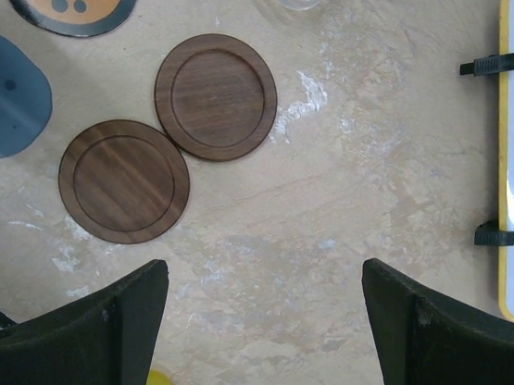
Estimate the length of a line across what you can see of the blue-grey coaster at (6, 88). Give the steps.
Actual size ≈ 7.4 cm
Opposite edges: (8, 41), (8, 155)
Size in pixels = 155 − 41 = 114 px
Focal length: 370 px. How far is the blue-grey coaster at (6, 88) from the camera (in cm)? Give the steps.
Distance = focal length × actual size / size in pixels = 370 × 7.4 / 114 = 24.0 cm
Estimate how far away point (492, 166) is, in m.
0.340
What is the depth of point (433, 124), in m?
0.318
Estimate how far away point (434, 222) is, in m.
0.337
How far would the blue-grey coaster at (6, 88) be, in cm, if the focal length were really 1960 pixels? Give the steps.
Distance = focal length × actual size / size in pixels = 1960 × 7.4 / 114 = 127.2 cm
